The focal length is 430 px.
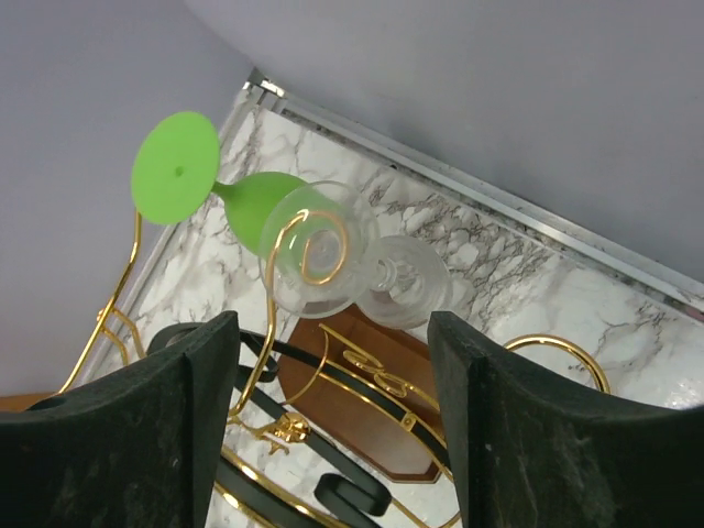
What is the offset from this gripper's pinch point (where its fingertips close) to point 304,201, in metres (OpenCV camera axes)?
(-0.019, -0.051, 0.074)

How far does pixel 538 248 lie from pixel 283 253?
0.970 ft

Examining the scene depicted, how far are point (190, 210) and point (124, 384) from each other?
19.3cm

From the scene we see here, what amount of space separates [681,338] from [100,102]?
0.628 m

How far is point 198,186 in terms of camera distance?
10.34 inches

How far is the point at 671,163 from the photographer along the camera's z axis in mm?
261

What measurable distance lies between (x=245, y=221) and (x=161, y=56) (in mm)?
312

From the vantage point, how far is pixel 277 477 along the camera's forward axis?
495 mm

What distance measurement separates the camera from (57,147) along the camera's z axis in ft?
1.544

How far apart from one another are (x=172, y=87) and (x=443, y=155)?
34.7cm

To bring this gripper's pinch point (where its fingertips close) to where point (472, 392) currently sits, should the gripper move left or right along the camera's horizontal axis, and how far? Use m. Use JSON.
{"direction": "right", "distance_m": 0.034}

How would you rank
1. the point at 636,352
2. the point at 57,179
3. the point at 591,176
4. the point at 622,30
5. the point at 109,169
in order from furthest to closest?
the point at 109,169 → the point at 57,179 → the point at 636,352 → the point at 591,176 → the point at 622,30

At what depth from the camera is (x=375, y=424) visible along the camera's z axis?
0.444 meters

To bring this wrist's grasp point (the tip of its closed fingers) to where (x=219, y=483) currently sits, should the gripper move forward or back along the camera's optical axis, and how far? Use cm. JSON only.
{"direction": "forward", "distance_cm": 4.2}

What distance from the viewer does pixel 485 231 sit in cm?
44.8

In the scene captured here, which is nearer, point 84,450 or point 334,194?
point 84,450

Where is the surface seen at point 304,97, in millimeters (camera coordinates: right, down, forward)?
(-70, -237, 607)

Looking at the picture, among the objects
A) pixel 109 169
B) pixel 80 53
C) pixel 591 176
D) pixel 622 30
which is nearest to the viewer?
pixel 622 30

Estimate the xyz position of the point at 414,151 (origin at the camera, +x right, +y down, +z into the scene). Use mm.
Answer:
(74, -142, 536)

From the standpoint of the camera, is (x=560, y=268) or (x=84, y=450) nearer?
(x=84, y=450)

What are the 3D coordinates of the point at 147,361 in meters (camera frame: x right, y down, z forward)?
(-0.048, 0.022, 0.100)

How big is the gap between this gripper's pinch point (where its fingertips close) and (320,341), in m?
0.341

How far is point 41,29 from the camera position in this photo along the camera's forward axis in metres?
0.409

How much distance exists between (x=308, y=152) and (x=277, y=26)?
6.24 inches

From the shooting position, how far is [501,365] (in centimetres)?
9.3

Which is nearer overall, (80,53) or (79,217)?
(80,53)

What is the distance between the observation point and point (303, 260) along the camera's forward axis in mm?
223
